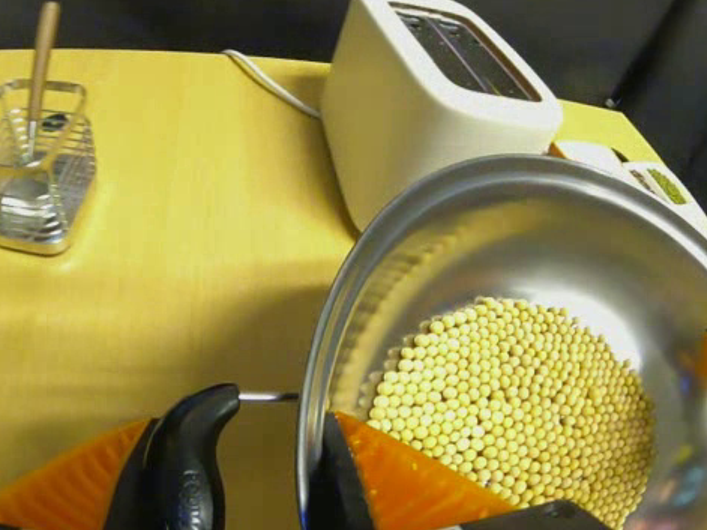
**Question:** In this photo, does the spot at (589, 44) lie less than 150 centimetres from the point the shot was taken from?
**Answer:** yes

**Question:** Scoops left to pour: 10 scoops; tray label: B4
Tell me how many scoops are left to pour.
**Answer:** There are 10 scoops left to pour.

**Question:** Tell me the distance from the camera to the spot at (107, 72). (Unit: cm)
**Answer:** 45.4 centimetres

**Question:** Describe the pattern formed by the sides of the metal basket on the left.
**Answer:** An open wire grid

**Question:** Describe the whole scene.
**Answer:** A gripper with orange fingers is at the bottom of the view, beside a shiny metal bowl holding many small, round, pale yellow beans. Behind it on a yellowish tabletop are a white toaster with a cord and a wire basket holding a utensil with a wooden handle. The background beyond the table is dark.

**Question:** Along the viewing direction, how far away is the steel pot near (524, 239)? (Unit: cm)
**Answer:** 24.3 centimetres

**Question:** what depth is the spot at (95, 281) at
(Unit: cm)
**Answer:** 30.8 centimetres

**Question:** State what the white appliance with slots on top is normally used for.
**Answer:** It is normally used for toasting slices of bread.

